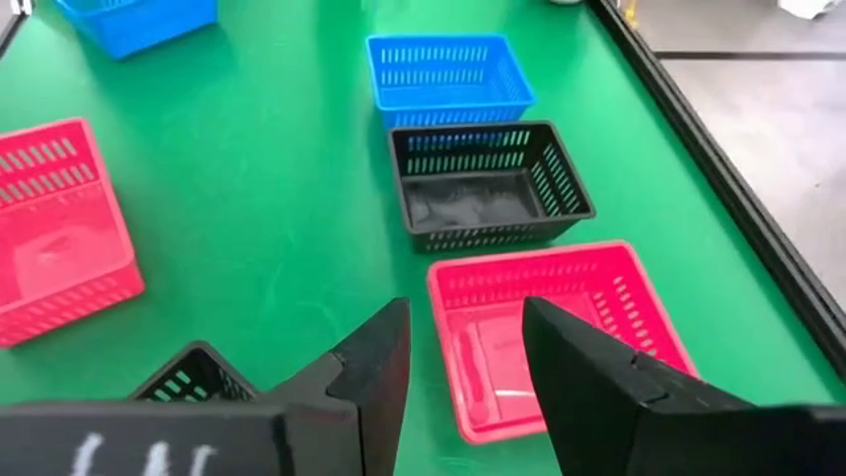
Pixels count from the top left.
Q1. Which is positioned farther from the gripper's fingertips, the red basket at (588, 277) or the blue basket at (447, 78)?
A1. blue basket

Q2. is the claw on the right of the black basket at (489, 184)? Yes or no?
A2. no

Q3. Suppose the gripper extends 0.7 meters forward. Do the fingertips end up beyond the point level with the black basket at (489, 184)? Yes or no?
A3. yes

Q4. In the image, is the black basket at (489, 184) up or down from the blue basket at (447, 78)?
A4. down

